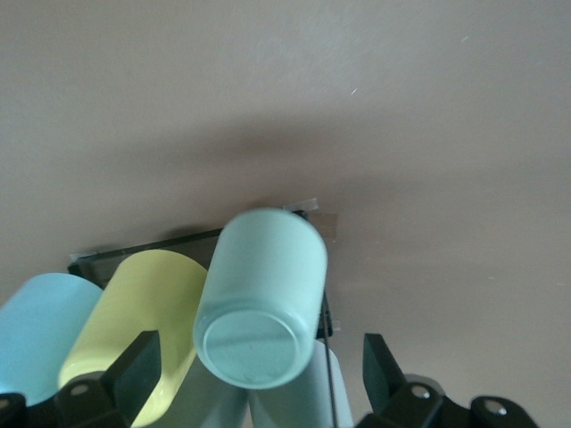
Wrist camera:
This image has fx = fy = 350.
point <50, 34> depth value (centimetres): 25.8
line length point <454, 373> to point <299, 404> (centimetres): 22.7
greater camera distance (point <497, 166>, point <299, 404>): point <497, 166>
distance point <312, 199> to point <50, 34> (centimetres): 23.9
